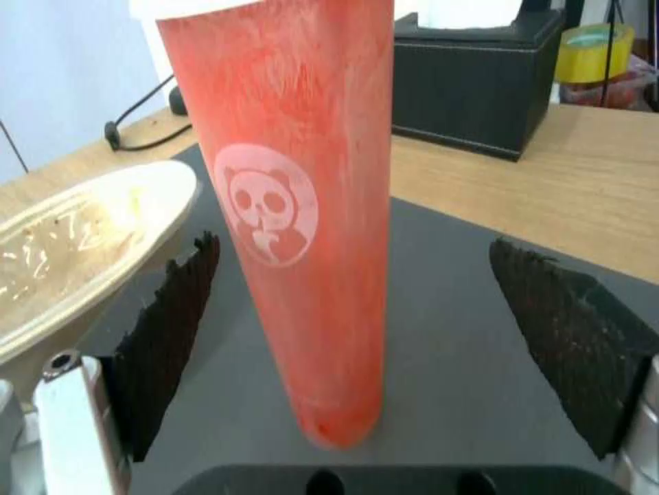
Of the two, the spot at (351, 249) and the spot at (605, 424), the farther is the spot at (351, 249).
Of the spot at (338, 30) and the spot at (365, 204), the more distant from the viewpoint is the spot at (365, 204).
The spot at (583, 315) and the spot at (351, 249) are 7cm apart.
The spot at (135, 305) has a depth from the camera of 9cm.
